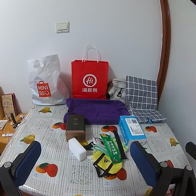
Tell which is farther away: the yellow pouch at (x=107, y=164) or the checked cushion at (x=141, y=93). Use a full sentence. Of the two, the yellow pouch at (x=107, y=164) and the checked cushion at (x=141, y=93), the farther is the checked cushion.
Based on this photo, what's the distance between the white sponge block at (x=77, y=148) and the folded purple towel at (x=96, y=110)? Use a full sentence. Measured point to point, the white sponge block at (x=77, y=148) and the folded purple towel at (x=96, y=110) are 12.9 in apart.
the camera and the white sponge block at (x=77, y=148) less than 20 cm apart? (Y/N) N.
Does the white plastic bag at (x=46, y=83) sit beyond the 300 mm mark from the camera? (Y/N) Y.
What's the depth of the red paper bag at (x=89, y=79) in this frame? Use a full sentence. The range from the camera to the red paper bag at (x=89, y=79) is 26.2 in.
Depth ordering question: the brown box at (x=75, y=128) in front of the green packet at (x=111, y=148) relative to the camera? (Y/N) N.
